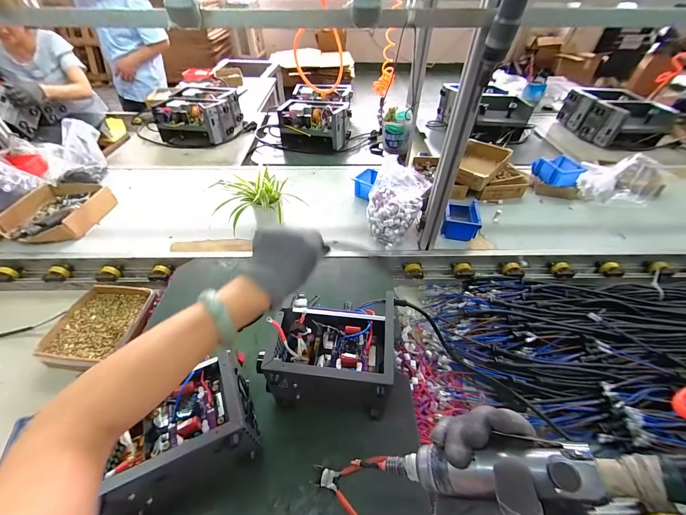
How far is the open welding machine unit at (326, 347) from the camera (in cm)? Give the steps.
Endpoints: (258, 355), (395, 355)
True size ≈ 26.0 cm
Size in the image = 395 − 258 = 137 px
Focal length ≈ 290 px
Distance = focal length × true size / size in the image = 290 × 26.0 / 137 = 55.0 cm
